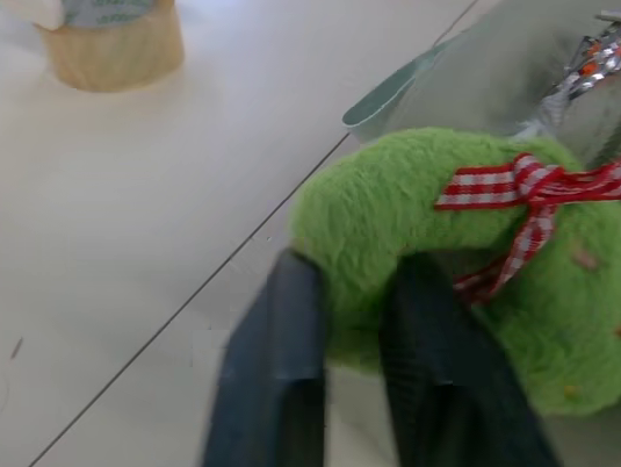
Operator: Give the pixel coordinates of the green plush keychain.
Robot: x=491, y=252
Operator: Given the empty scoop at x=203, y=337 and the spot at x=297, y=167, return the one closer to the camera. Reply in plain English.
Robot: I can't find the empty scoop in this picture.
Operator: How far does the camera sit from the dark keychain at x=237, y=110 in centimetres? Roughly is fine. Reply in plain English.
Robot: I don't see any dark keychain in this image.
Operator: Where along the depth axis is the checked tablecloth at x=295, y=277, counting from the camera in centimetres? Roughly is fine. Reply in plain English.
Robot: I can't see the checked tablecloth here.
